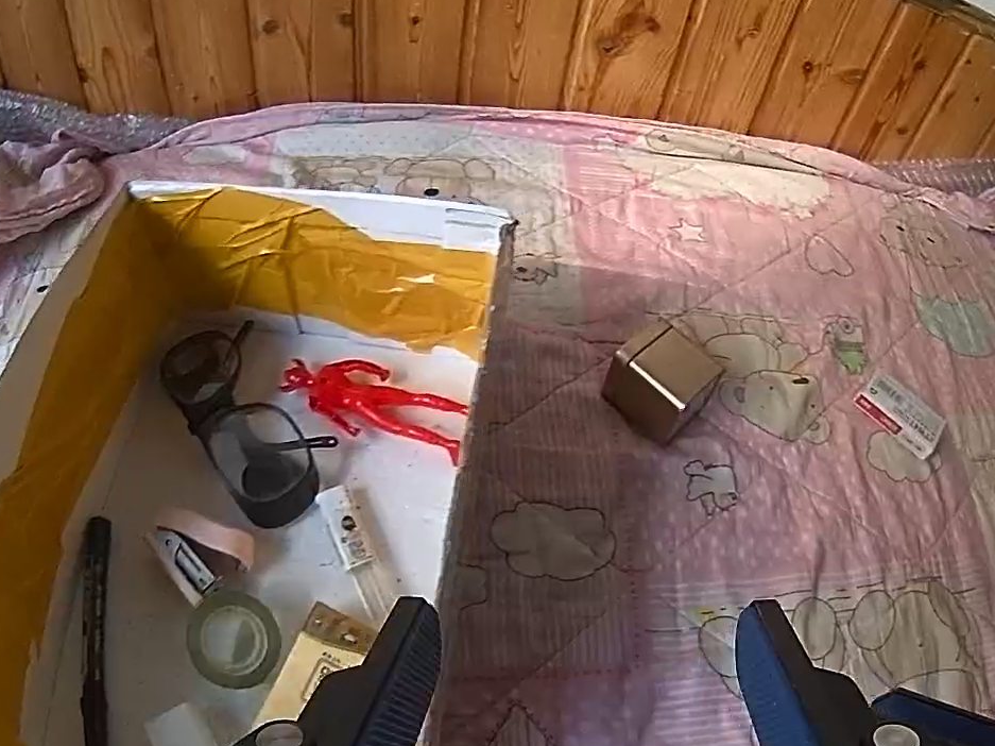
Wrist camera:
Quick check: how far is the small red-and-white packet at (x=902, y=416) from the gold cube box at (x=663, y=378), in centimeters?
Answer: 19.3 centimeters
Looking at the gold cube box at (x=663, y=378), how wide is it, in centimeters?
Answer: 5.7 centimeters
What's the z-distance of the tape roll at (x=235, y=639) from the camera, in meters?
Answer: 0.275 meters
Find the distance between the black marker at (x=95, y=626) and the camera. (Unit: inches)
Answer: 10.3 inches
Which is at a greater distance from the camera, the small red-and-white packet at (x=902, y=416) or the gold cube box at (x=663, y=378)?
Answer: the small red-and-white packet
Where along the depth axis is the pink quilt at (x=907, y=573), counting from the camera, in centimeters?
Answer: 38.1 centimeters
